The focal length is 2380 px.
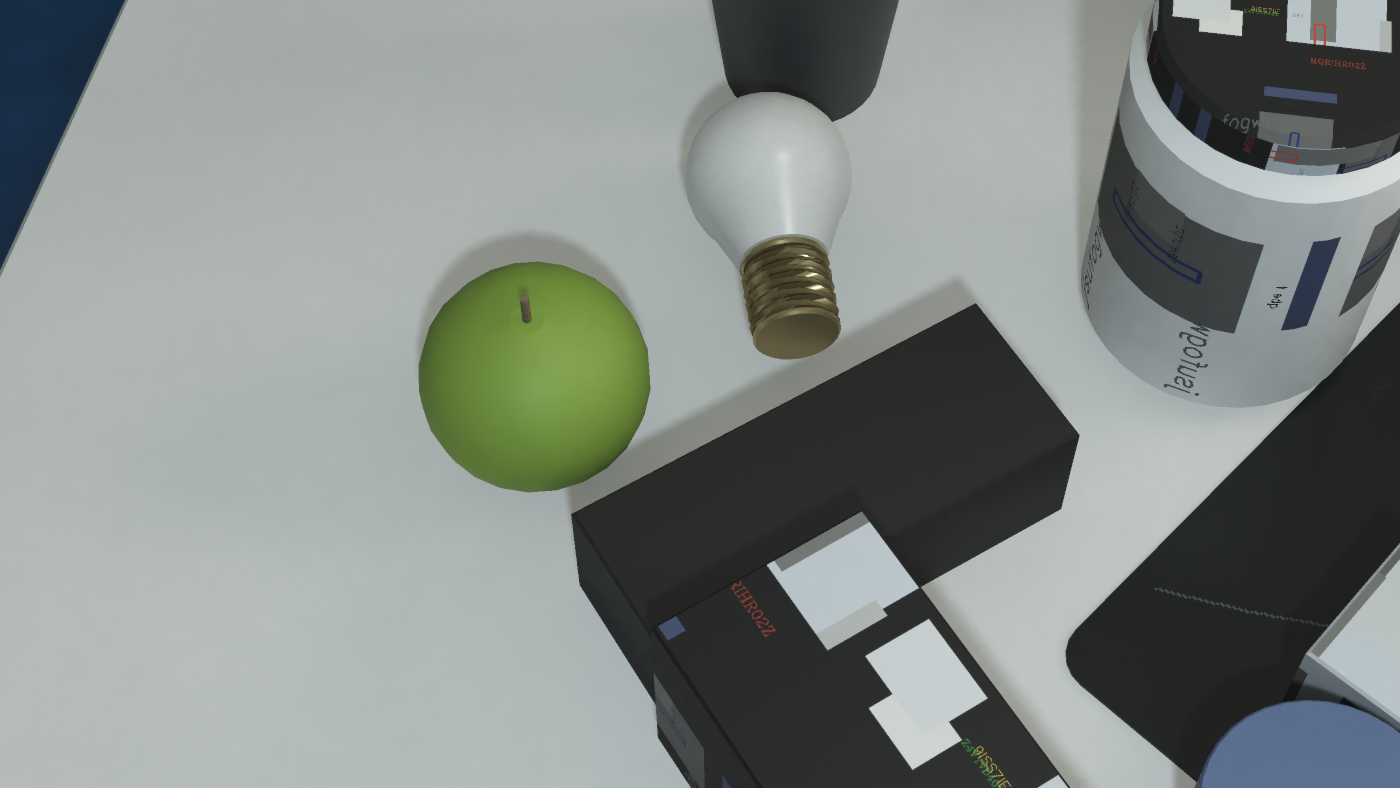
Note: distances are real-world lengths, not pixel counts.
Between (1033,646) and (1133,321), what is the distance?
0.312ft

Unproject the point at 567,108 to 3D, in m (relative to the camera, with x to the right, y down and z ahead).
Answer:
(-0.041, -0.089, 0.740)

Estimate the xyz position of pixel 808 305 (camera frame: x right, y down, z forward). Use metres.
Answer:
(0.030, -0.025, 0.660)

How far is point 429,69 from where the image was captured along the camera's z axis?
0.748 m

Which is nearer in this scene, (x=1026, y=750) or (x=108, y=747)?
(x=1026, y=750)

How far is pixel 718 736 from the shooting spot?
0.563 m

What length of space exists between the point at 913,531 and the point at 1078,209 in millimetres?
147

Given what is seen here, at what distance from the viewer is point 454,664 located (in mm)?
643

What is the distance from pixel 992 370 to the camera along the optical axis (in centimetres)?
63.9

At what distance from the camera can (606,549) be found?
24.10 inches

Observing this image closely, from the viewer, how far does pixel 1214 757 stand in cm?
58.6

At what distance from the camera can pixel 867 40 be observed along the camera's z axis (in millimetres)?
703

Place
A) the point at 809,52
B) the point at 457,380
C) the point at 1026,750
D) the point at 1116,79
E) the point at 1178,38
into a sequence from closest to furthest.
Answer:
the point at 1026,750 < the point at 1178,38 < the point at 457,380 < the point at 809,52 < the point at 1116,79

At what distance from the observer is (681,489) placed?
2.037ft

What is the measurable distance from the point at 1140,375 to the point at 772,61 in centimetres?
14.2

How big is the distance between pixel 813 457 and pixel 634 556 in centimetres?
5.5

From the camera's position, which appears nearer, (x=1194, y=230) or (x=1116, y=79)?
(x=1194, y=230)

